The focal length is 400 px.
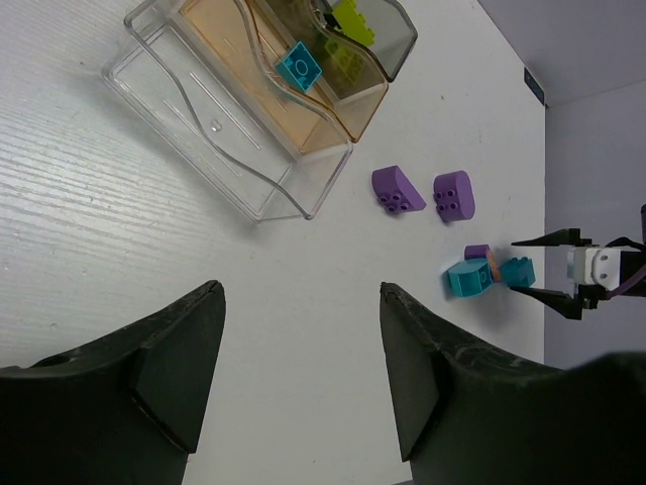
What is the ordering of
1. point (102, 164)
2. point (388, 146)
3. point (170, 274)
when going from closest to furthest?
point (102, 164)
point (170, 274)
point (388, 146)

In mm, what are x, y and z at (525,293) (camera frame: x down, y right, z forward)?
(69, 306, 575)

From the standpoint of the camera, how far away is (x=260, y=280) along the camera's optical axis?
32.6 centimetres

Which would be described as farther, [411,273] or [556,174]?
[556,174]

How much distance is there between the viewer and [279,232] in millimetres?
341

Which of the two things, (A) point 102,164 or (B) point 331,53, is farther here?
(B) point 331,53

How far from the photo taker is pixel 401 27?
386 mm

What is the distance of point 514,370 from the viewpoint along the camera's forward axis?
0.07 metres

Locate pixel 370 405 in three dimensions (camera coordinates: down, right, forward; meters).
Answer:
(0.163, 0.057, 0.404)

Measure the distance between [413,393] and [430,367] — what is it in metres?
0.02

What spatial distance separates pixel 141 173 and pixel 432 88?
407 mm

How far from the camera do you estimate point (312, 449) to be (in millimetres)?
350

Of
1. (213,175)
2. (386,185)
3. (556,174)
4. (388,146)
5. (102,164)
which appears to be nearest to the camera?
(102,164)

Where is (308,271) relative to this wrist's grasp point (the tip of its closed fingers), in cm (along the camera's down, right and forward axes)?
(0.6, -0.1, 21.1)

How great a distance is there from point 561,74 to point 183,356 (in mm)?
927

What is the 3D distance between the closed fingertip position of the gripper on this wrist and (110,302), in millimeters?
161

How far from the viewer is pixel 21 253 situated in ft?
0.72

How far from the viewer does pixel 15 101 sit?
22.3cm

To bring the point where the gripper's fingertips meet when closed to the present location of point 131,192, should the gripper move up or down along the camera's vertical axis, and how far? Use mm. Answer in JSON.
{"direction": "up", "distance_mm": 53}

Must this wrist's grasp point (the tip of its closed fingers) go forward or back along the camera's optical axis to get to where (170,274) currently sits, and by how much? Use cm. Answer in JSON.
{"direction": "forward", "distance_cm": 12.7}

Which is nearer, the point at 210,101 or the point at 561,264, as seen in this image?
the point at 210,101

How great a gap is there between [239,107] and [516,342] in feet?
1.89

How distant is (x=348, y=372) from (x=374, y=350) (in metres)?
0.04

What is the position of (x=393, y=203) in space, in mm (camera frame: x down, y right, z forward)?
(-46, 84, 431)

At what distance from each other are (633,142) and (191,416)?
3.064 ft

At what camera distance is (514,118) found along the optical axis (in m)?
0.71

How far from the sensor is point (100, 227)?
0.25m
